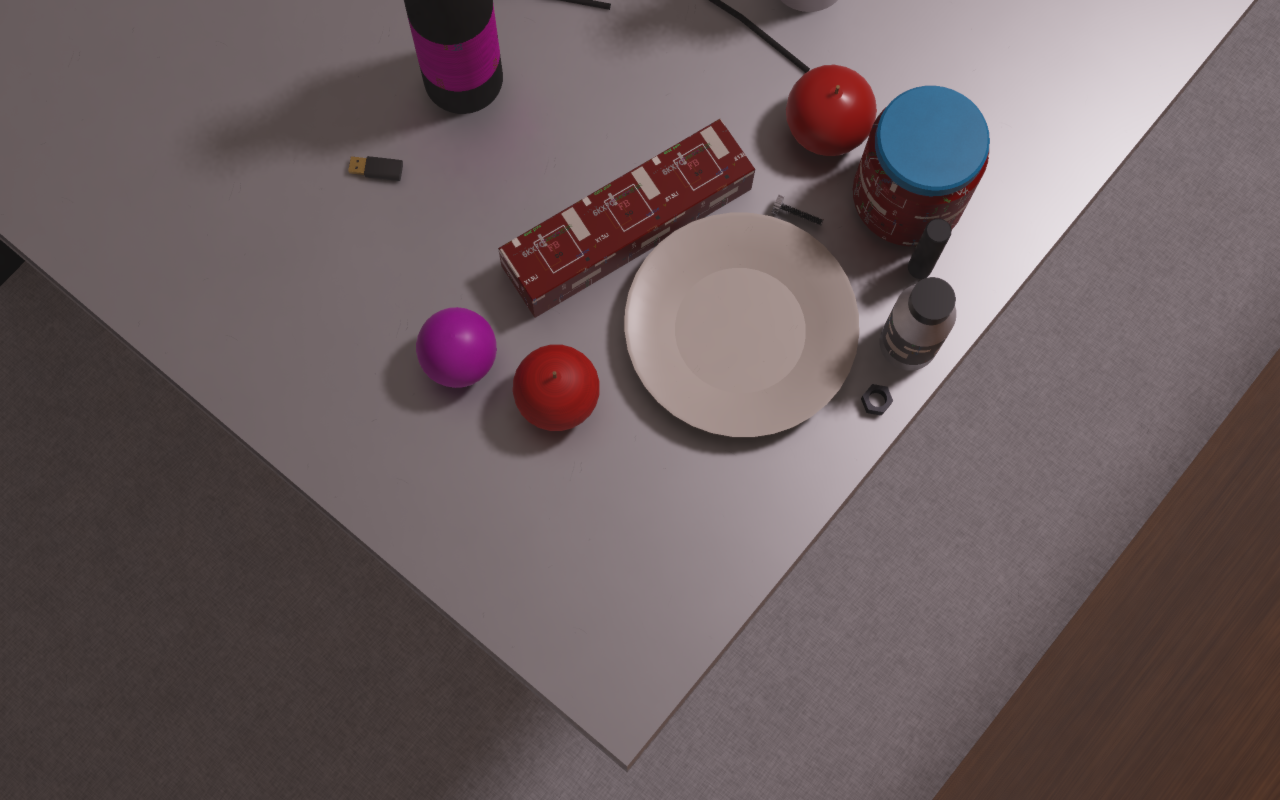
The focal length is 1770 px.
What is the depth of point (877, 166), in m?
1.223
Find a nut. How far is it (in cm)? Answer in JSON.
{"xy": [878, 390], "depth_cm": 127.1}
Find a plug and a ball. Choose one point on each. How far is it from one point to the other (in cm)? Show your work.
Plug: pixel (376, 167), depth ≈ 130.8 cm
Ball: pixel (456, 347), depth ≈ 122.4 cm
Offset across the image ≈ 15.1 cm
Depth offset = 130.8 - 122.4 = 8.4 cm
Total distance = √(offset across the image² + depth offset²) = √(15.1² + 8.4²) = 17.3 cm
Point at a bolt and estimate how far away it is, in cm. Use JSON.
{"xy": [794, 211], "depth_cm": 130.3}
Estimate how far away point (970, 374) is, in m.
2.226
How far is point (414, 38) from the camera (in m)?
1.242
